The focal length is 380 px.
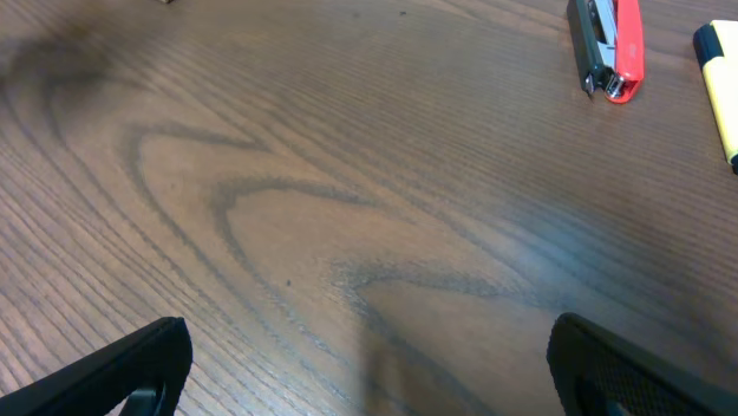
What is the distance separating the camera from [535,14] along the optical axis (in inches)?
11.43

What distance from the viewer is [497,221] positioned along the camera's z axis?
208mm

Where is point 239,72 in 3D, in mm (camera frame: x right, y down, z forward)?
(-99, -103, 288)

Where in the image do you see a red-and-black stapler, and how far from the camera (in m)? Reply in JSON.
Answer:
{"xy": [611, 34], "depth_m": 0.243}

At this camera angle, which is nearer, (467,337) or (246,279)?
(467,337)

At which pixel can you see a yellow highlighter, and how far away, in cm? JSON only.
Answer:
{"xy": [725, 76], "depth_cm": 22.9}

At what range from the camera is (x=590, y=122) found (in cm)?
23.5

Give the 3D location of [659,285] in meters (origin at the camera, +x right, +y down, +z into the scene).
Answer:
(0.140, 0.037, 0.184)

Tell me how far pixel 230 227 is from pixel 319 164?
0.211 ft

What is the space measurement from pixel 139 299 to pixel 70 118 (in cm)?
17.1

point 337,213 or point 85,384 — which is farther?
point 337,213

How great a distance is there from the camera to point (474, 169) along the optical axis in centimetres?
22.6

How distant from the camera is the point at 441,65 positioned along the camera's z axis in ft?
0.892

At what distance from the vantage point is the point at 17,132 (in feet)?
0.917

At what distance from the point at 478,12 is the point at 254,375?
29.5cm

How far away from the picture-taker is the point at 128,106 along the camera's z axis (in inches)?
11.08

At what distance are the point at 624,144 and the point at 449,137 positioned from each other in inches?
3.99

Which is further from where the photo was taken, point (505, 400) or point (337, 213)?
point (337, 213)

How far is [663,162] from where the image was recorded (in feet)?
0.711
